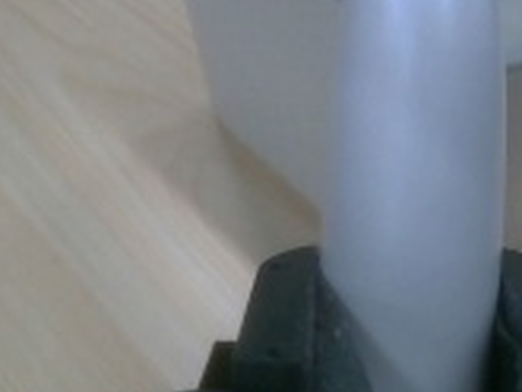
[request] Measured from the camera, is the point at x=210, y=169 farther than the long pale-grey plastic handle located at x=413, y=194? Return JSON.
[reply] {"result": true}
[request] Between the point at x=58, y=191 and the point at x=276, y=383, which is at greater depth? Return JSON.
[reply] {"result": "point at x=58, y=191"}
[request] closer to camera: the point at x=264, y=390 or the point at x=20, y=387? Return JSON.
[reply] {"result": "point at x=264, y=390"}
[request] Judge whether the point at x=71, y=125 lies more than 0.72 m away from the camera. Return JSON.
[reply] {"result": false}
